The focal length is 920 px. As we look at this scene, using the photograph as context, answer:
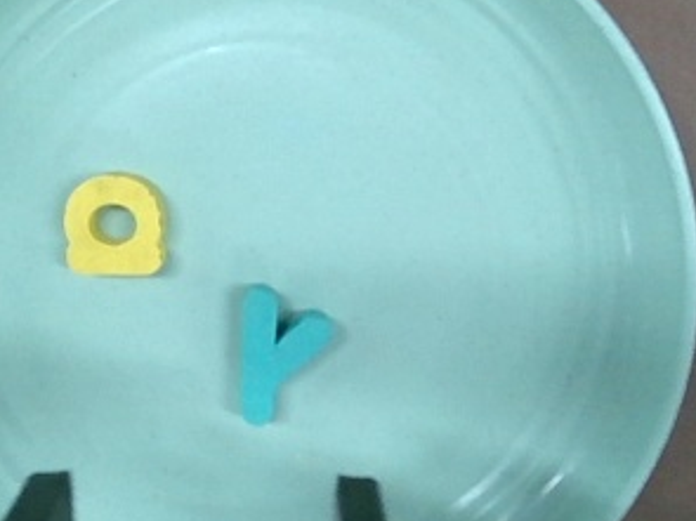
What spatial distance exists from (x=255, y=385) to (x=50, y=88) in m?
0.090

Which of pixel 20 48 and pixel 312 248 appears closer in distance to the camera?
pixel 20 48

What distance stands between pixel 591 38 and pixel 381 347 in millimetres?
90

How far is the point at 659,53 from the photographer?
0.228 metres

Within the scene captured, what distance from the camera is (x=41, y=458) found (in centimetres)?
23.7

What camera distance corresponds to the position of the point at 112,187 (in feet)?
0.720

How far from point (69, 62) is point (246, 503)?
0.402ft

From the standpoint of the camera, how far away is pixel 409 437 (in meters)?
0.241

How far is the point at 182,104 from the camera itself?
0.222 metres

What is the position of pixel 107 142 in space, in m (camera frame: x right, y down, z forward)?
(-0.060, -0.030, 0.223)

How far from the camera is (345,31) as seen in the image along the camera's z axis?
0.719 ft

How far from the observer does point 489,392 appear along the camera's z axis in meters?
0.238

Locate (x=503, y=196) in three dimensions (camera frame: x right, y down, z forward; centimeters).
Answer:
(3.8, -1.6, 22.8)

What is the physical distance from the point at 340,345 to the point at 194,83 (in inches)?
2.98

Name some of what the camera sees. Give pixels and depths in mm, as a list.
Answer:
- green plate (498, 78): 219 mm

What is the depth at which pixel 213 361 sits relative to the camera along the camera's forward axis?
0.236m

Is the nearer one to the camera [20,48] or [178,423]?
[20,48]
